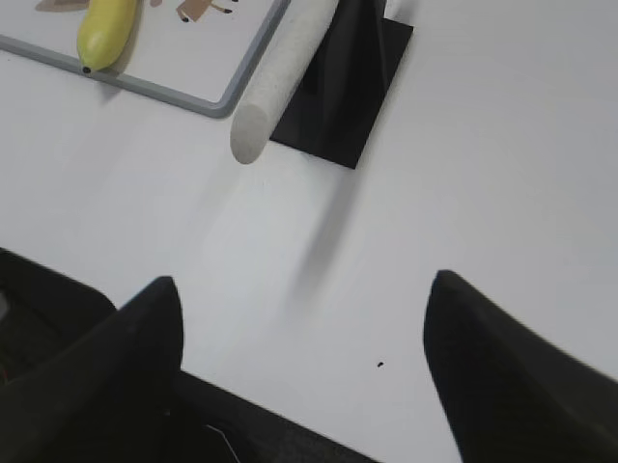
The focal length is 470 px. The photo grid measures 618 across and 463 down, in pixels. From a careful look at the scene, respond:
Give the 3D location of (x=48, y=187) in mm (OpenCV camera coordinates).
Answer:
(-200, -20, 365)

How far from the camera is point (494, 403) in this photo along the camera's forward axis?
0.085 m

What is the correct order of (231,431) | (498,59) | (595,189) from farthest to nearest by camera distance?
(498,59), (595,189), (231,431)

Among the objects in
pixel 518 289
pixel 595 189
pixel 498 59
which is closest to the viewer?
pixel 518 289

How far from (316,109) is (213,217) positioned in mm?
111

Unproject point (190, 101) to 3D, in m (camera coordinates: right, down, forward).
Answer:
(-0.098, -0.091, 0.387)

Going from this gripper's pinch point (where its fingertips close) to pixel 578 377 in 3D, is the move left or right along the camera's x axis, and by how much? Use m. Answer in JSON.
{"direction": "right", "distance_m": 0.043}

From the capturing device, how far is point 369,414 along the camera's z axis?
0.302 meters

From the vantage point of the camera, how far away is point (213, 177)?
0.369m

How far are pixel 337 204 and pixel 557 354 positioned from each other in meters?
0.280

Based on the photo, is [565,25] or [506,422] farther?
[565,25]

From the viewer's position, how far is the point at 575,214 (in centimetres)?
35.7

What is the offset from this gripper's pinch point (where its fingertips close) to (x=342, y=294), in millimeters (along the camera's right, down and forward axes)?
(23, 31, 211)

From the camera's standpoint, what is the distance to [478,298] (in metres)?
0.102

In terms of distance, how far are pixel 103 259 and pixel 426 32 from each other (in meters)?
0.331

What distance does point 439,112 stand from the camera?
39.4 cm

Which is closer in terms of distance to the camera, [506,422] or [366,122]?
[506,422]

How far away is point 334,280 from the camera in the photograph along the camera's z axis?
0.337 m

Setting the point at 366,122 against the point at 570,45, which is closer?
the point at 366,122

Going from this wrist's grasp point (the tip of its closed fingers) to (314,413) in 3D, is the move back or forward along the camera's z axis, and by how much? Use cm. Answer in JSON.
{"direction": "forward", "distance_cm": 18.1}

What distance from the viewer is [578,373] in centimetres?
7.6

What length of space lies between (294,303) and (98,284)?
0.138 meters

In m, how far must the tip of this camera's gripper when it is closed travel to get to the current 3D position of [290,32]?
0.166

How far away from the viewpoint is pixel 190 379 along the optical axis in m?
0.311

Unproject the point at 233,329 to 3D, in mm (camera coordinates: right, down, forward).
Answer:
(-53, 79, 323)

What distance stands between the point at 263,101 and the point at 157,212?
17.5 cm

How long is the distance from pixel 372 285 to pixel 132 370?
25.8 cm
